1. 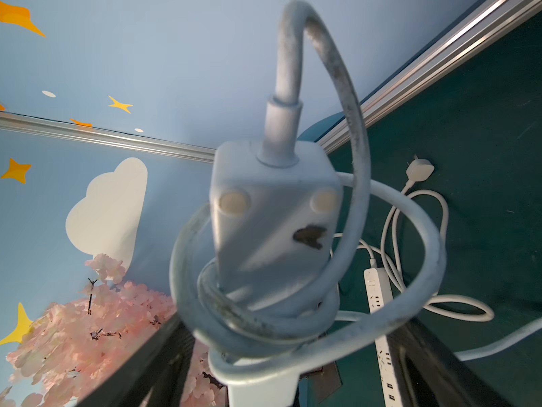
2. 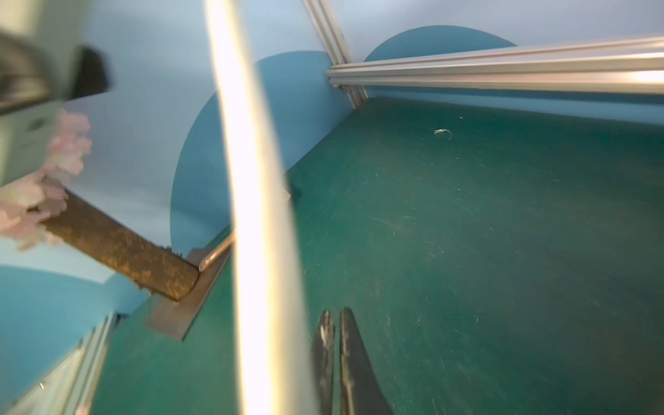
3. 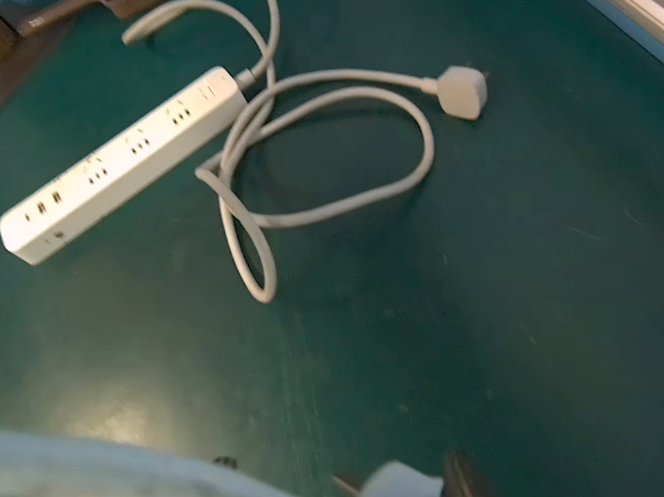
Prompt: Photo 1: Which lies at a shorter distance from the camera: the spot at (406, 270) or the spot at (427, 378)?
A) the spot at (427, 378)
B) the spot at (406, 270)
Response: A)

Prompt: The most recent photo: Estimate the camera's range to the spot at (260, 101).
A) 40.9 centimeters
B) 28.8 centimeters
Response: A)

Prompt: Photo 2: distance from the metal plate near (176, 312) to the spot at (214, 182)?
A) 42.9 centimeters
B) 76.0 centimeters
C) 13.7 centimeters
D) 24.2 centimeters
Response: D)

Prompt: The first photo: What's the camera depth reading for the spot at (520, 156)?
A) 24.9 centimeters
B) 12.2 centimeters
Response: A)

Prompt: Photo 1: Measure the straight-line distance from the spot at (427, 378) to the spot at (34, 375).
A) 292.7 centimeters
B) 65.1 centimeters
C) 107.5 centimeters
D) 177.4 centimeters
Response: B)

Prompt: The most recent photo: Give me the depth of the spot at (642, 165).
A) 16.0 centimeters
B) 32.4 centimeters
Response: B)

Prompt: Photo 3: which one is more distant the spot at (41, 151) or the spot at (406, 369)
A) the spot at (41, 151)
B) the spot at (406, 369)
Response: A)

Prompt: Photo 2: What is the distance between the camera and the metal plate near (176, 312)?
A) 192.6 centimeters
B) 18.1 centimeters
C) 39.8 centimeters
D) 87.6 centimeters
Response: C)

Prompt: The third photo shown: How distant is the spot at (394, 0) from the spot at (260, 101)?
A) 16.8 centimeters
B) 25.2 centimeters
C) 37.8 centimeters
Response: A)

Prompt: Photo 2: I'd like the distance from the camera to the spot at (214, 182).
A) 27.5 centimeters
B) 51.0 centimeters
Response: B)

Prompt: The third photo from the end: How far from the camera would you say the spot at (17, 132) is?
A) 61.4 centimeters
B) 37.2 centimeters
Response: A)

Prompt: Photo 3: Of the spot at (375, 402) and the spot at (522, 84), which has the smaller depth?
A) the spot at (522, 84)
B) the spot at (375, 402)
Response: B)

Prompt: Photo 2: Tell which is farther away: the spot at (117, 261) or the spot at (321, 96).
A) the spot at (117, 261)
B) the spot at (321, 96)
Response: B)

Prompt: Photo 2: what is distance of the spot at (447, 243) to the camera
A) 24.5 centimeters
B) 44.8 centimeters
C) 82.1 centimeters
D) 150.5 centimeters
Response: A)

